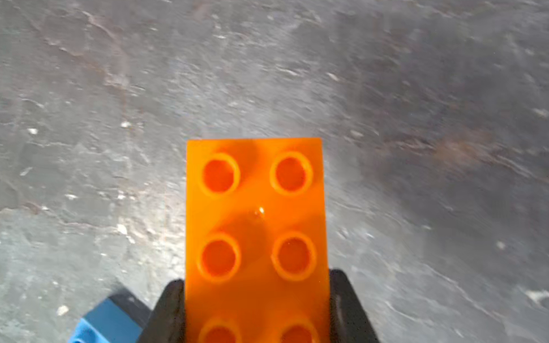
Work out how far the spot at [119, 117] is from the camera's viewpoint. Around 18.5 cm.
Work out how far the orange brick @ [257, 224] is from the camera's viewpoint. Around 8.9 cm.
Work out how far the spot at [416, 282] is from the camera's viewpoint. Around 16.6 cm.
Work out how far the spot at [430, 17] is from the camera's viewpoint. Around 14.8 cm.
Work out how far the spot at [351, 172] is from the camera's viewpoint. Around 16.5 cm.
